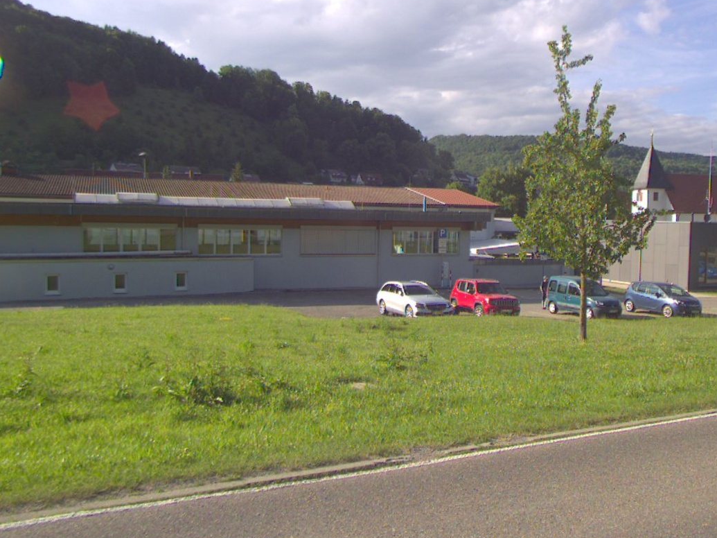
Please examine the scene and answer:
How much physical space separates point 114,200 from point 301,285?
11.1 m

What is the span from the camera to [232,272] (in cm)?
3880

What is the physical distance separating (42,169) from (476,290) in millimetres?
45155

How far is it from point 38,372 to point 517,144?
12345mm

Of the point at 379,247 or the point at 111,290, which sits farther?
the point at 379,247

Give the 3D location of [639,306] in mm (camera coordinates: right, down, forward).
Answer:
(14439, 1820, 34409)

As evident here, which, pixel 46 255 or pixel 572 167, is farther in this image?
pixel 46 255

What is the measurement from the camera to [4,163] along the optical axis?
58.3 metres

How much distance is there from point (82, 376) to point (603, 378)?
23.6 ft

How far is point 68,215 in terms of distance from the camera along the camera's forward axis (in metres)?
37.1

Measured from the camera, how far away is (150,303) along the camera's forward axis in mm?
28804

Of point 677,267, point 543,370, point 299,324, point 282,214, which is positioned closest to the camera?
point 543,370

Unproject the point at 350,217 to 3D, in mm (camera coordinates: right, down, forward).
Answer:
(-462, -3093, 42643)

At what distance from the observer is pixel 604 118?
16155 millimetres

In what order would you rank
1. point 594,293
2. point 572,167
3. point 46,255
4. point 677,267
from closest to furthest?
point 572,167, point 594,293, point 46,255, point 677,267

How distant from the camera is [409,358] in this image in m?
11.5

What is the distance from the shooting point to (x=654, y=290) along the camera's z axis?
3293cm

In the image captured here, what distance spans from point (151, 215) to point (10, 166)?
27062mm

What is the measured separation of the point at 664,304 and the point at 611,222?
63.6ft

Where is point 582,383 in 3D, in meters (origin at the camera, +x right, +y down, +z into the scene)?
(2.81, 1.37, 8.41)

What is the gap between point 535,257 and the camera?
1911 inches

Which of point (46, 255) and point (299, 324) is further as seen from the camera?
point (46, 255)

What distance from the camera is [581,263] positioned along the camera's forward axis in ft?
53.3
